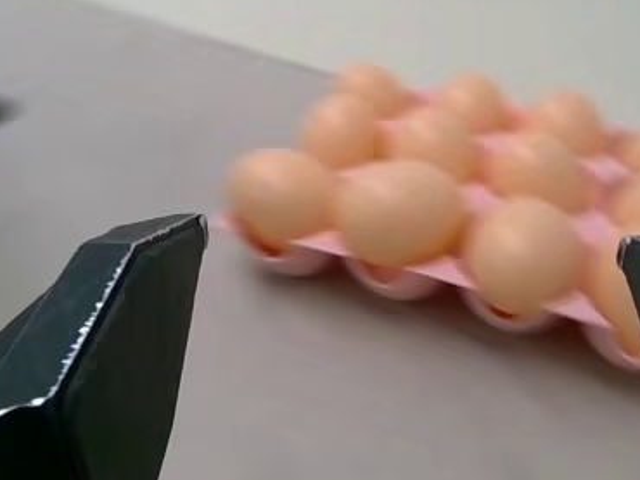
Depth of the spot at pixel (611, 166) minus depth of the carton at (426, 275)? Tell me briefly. I'd say 50 mm.
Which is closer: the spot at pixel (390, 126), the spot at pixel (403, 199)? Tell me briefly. It looks like the spot at pixel (403, 199) is nearer.
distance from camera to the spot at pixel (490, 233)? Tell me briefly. The spot at pixel (490, 233) sits about 237 mm away.
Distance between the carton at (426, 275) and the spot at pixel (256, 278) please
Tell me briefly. That's roughly 78 mm.
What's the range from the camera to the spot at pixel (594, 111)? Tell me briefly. It's 304 mm away.
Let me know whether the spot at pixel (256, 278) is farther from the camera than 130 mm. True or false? true
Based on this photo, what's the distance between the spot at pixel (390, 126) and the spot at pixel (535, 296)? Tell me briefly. Best guess: 115 mm.
